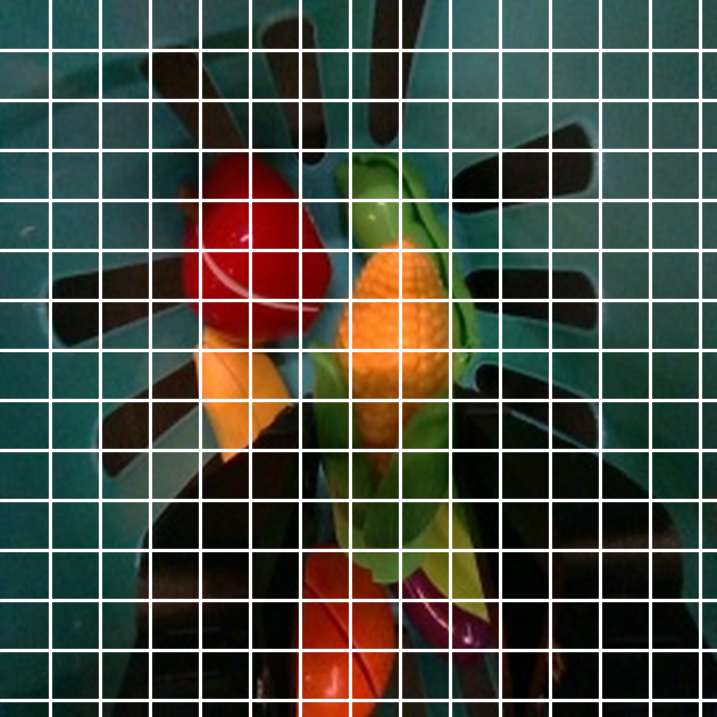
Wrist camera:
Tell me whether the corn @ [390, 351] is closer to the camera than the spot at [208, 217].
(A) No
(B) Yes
(B) Yes
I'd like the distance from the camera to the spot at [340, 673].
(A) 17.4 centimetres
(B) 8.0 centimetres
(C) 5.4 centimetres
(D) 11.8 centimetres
(A) 17.4 centimetres
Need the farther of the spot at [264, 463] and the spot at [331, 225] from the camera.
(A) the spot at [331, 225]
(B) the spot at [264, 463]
(A) the spot at [331, 225]
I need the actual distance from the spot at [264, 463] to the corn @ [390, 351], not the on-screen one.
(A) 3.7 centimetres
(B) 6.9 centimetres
(A) 3.7 centimetres
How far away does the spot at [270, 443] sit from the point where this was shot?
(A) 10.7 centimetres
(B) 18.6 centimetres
(A) 10.7 centimetres
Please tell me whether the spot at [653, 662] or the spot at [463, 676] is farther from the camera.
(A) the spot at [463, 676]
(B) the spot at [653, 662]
(A) the spot at [463, 676]
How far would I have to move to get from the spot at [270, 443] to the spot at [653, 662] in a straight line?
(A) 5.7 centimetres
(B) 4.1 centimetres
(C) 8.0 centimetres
(C) 8.0 centimetres
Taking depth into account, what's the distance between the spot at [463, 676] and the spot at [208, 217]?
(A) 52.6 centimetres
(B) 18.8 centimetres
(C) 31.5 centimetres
(B) 18.8 centimetres
